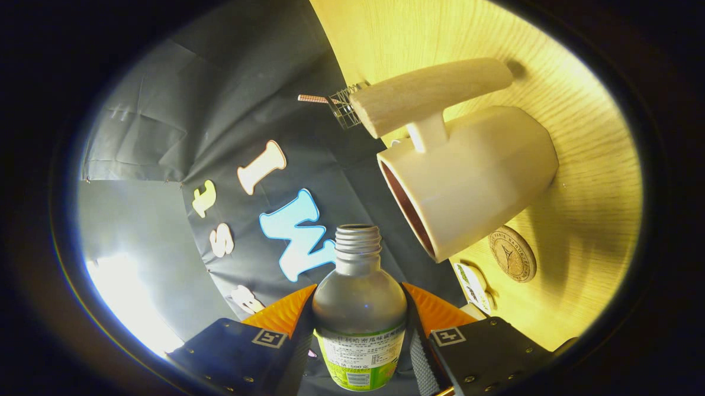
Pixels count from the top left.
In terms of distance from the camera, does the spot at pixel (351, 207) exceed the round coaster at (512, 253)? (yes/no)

Yes.

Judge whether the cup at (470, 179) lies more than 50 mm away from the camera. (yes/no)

Yes.

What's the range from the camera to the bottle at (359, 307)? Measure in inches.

3.5 in.

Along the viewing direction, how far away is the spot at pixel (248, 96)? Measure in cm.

70.4 cm.

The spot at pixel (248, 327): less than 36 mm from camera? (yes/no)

No.

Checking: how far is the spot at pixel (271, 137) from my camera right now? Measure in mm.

785 mm.

